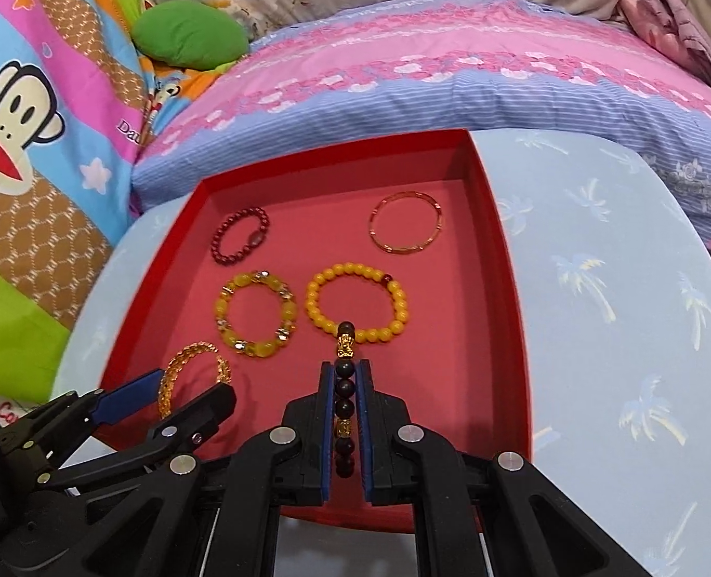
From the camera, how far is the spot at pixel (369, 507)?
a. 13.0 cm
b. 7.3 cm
a
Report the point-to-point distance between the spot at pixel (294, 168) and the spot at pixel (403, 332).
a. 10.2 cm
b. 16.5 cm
b
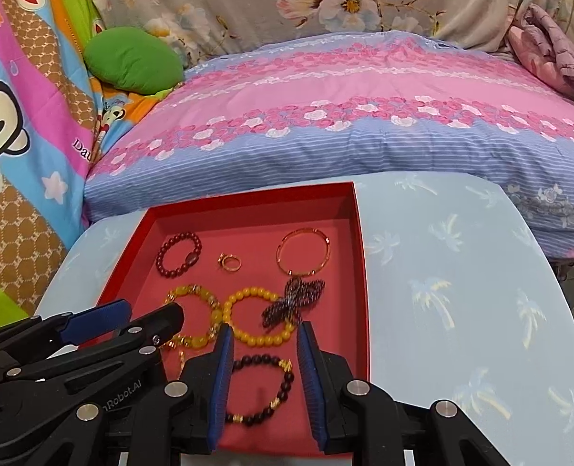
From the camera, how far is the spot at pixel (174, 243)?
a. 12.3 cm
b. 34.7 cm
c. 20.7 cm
b
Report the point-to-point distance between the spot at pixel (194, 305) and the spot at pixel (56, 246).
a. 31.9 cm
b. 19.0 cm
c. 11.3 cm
a
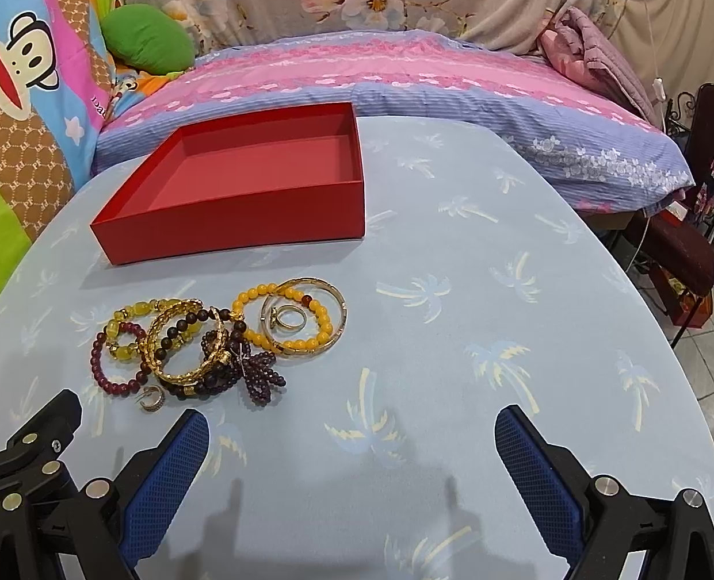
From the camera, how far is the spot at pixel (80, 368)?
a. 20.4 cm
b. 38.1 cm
a
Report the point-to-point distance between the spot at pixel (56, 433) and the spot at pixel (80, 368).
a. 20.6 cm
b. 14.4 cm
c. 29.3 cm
b
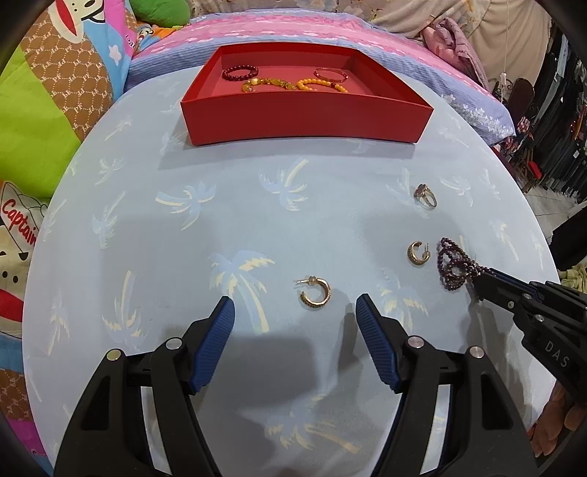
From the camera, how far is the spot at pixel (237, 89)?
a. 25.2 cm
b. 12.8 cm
a
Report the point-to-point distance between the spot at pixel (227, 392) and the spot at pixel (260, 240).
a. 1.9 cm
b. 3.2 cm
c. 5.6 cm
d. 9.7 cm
d
